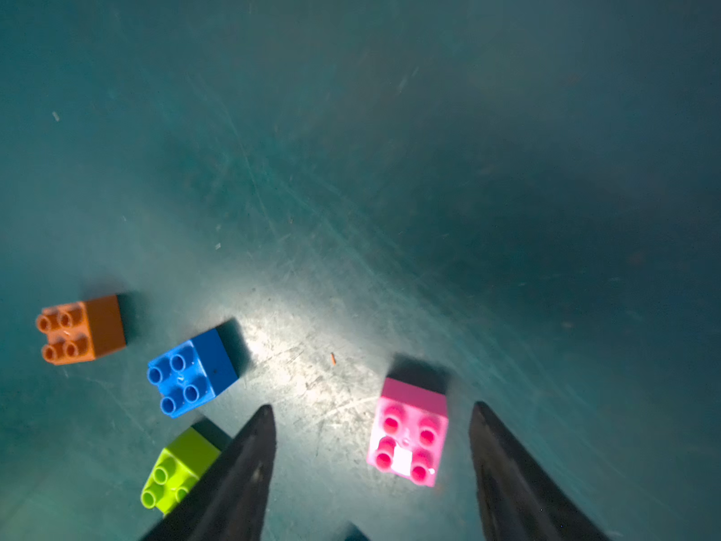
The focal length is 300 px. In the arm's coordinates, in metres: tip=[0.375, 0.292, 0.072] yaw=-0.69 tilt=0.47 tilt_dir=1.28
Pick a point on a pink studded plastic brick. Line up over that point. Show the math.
Pink studded plastic brick: pixel (409, 429)
Where the gripper would land: (388, 363)
Error right in the image ≈ 0.012 m
Error up in the image ≈ -0.020 m
Image right, in the arm's axes = (cos(yaw), sin(yaw)) = (cos(-0.69), sin(-0.69)) = (0.771, -0.637)
Image up, in the arm's axes = (-sin(yaw), cos(yaw)) = (0.637, 0.771)
Move = error right × image right + error up × image up = 0.012 × (0.771, -0.637) + (-0.020) × (0.637, 0.771) = (-0.003, -0.023) m
Goal = tip + move = (0.375, 0.292) + (-0.003, -0.023) = (0.372, 0.269) m
Length of the move = √((-0.003)² + (-0.023)²) = 0.023 m
Lined up to begin with (within 0.02 m)? 0.023 ≥ 0.02, so no
